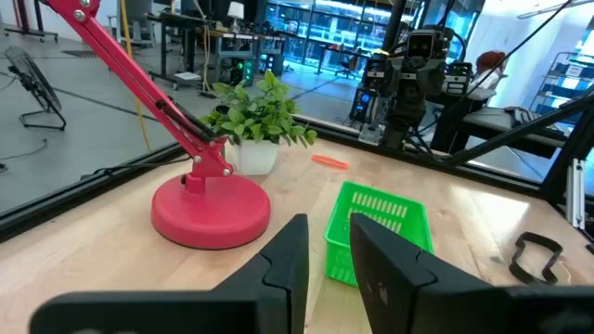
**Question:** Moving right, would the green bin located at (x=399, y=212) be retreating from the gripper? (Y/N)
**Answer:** Y.

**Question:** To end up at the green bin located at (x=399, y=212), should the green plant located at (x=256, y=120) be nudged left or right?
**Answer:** right

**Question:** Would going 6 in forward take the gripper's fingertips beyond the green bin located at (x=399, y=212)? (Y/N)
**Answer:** N.

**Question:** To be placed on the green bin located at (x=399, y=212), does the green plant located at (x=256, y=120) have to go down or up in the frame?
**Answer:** down

